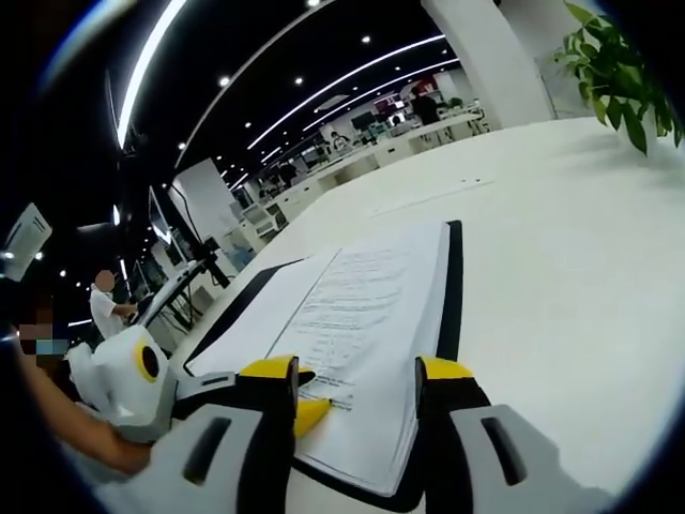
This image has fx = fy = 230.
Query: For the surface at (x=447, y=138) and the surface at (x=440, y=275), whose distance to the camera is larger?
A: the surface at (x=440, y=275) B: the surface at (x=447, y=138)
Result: B
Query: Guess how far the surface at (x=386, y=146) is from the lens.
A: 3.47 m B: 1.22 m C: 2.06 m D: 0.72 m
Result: C
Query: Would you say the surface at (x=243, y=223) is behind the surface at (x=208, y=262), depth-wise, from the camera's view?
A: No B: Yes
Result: B
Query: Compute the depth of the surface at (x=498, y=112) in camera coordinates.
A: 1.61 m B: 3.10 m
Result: A
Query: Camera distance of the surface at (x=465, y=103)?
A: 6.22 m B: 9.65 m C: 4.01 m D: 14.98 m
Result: C
